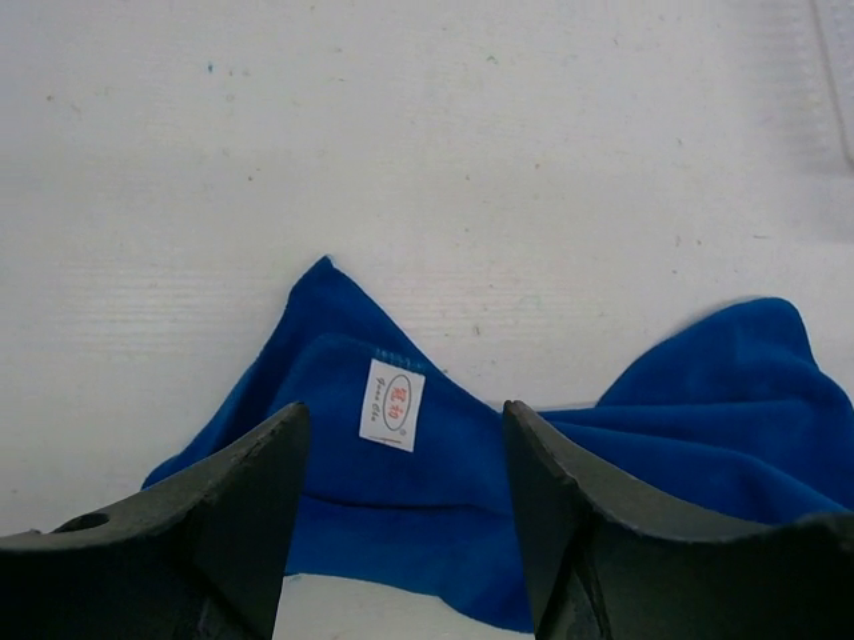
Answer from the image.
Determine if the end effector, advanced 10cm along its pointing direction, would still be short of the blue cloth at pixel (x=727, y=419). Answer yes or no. No
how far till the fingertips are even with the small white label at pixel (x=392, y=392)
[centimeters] 5.1cm
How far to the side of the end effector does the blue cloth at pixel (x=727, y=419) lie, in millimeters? Right by 179mm
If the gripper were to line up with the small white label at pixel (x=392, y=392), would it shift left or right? Left
